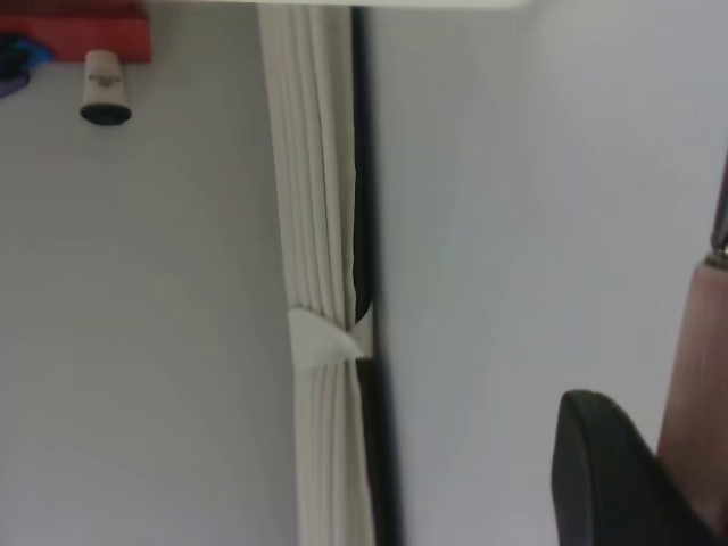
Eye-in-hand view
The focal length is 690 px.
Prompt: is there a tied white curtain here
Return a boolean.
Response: True

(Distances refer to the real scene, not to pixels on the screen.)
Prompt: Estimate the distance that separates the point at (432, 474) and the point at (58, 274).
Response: ~0.79 m

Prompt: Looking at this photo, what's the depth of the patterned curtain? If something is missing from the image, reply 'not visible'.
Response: not visible

